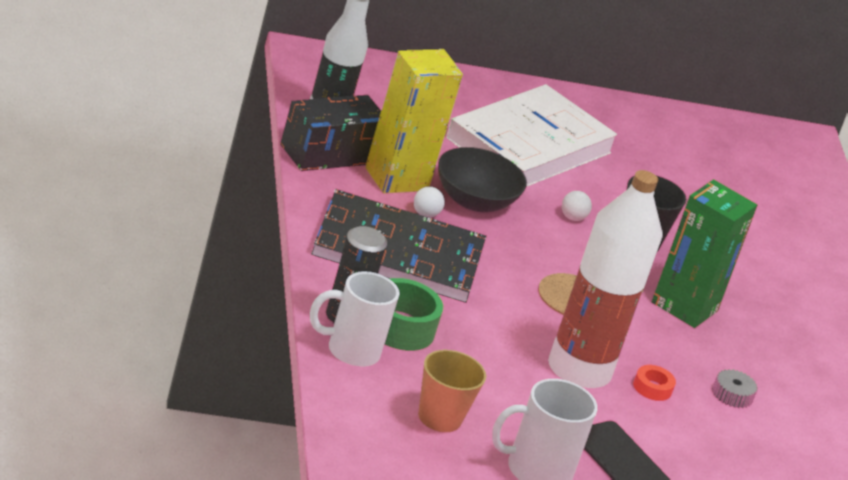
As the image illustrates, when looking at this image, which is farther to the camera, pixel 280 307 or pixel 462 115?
pixel 280 307

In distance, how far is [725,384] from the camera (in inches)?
157.31

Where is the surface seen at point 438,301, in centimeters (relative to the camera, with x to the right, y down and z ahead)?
(1.9, 8.1, 394.2)

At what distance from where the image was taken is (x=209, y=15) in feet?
19.60

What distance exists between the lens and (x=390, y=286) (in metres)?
3.86

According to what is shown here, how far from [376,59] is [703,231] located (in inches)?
27.20

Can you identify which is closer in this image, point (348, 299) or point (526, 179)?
point (348, 299)

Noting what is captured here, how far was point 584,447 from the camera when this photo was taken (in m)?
3.83

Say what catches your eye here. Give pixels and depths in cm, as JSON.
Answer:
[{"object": "mug", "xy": [549, 431], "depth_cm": 369.6}, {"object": "ball", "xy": [576, 205], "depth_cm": 425.1}]

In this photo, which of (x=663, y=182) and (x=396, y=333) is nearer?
(x=396, y=333)

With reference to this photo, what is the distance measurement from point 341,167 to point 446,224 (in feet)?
0.62

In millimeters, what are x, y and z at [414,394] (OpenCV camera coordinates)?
(-12, 199, 3843)

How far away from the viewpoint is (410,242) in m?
4.10

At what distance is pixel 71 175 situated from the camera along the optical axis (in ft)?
17.68

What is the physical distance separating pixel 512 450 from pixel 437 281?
0.37 metres

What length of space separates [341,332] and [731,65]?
1.03 m

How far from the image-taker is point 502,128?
4373 mm

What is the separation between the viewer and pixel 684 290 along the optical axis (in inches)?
161.96
